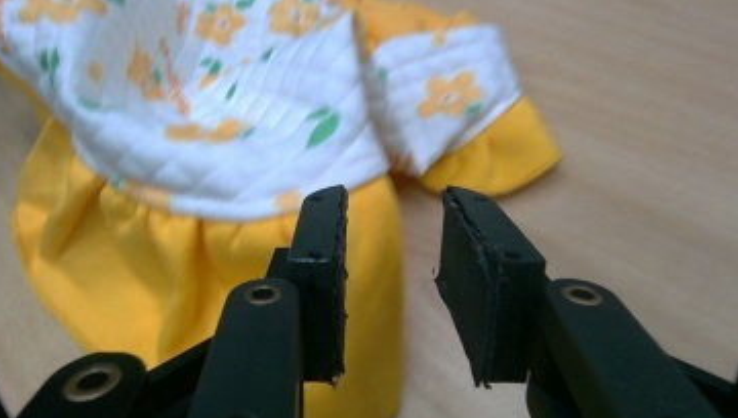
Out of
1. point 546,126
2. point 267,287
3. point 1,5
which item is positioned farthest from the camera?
point 546,126

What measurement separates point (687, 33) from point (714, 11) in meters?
0.03

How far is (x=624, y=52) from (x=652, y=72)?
0.02m

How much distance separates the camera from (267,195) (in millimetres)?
130

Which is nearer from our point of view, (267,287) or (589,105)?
(267,287)

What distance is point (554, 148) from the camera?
191 mm

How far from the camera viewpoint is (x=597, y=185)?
0.19 meters

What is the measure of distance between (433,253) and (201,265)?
88 mm

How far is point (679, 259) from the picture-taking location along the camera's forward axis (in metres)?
0.17

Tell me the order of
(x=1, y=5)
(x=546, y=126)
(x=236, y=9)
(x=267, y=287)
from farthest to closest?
(x=236, y=9) > (x=546, y=126) > (x=1, y=5) > (x=267, y=287)

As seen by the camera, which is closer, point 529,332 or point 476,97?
point 529,332

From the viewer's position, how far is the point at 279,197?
0.422ft

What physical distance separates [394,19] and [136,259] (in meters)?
0.18

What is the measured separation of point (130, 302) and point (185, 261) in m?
0.04

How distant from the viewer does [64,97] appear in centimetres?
14.9

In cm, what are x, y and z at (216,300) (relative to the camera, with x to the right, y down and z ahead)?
(-5.2, 3.1, 15.0)

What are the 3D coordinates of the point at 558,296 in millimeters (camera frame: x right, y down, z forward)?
(29, 13, 69)

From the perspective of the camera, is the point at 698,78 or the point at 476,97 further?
the point at 698,78

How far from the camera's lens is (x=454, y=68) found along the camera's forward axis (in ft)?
0.67

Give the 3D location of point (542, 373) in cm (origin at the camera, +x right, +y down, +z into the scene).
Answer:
(2.7, 2.6, 7.1)

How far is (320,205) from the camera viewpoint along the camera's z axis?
0.09 metres

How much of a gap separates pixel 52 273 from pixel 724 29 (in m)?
0.35

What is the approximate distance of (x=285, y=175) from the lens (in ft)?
0.44
